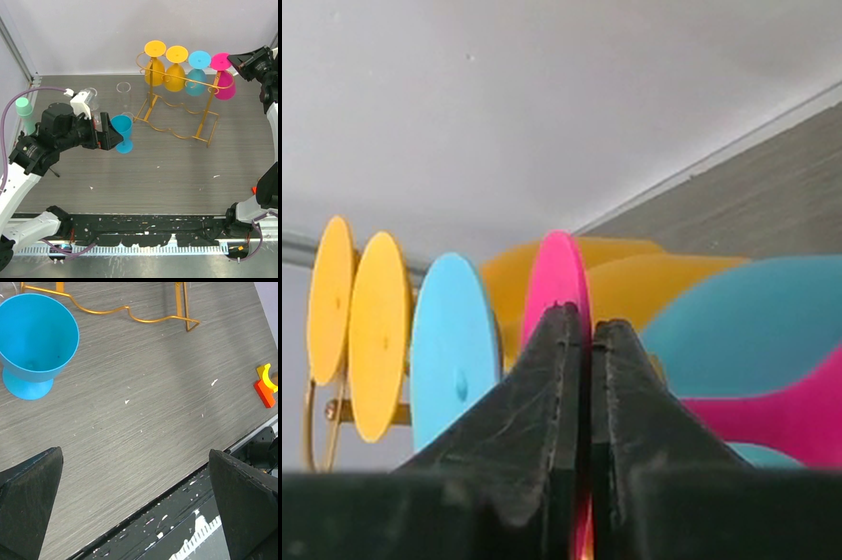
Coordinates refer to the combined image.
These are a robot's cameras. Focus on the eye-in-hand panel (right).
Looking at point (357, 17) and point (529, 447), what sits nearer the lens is point (529, 447).
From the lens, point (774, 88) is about 64 centimetres away.
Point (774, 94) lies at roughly 65 centimetres from the camera.
